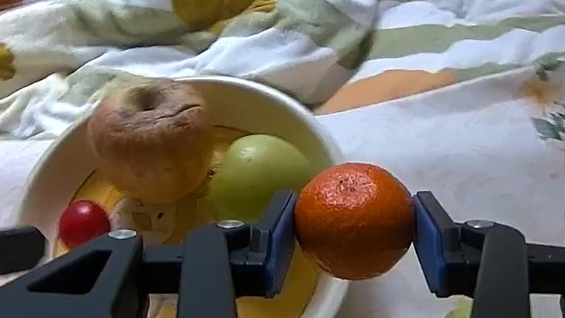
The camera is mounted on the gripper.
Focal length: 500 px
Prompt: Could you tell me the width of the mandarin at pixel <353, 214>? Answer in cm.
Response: 3.2 centimetres.

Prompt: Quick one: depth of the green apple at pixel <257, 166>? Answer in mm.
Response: 229 millimetres.

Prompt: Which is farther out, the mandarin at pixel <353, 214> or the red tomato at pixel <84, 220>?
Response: The red tomato.

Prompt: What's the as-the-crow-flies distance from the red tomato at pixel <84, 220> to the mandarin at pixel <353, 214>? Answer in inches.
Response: 7.3 inches.

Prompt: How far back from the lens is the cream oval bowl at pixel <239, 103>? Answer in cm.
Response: 29.1 centimetres.

